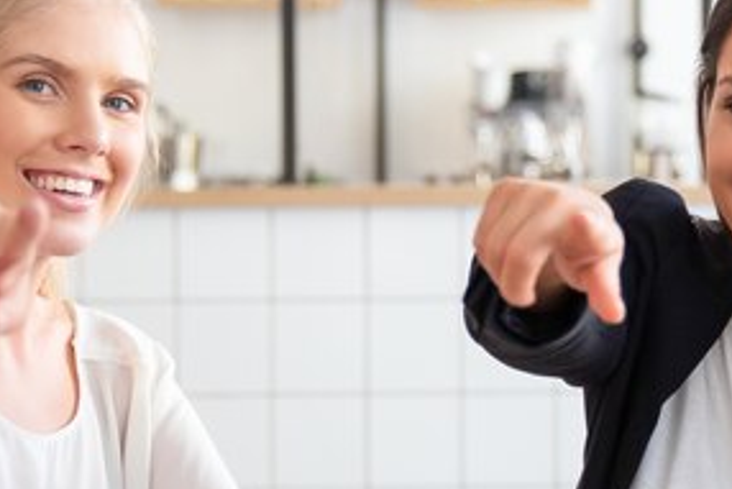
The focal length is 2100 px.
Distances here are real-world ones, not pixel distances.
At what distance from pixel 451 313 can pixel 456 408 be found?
15cm

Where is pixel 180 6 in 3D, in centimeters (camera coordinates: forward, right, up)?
(584, -51, 66)

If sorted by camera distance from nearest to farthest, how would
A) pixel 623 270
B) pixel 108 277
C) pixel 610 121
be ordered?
pixel 623 270 → pixel 108 277 → pixel 610 121

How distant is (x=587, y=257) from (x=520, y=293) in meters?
0.04

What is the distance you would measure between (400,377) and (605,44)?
280 cm

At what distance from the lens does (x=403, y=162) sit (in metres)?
5.86

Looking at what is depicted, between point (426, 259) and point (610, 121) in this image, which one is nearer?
point (426, 259)

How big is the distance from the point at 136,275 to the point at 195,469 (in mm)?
1626

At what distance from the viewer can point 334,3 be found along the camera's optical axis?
19.1ft

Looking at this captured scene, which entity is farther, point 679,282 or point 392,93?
point 392,93

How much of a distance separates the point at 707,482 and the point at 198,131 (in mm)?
4414

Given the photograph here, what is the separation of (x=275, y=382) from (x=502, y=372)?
347 millimetres

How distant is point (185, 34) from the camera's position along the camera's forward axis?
5.86m

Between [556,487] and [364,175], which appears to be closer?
[556,487]

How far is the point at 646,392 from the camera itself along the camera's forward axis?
1.54m

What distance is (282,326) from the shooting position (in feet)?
10.5

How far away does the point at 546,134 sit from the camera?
508 centimetres

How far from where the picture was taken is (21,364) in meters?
1.58

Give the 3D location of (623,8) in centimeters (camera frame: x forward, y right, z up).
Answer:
(586, 72, 65)

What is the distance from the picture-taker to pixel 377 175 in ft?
18.9

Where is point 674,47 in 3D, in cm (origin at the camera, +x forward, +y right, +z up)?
(577, 85, 54)

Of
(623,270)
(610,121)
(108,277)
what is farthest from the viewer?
(610,121)

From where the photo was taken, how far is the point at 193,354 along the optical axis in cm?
321
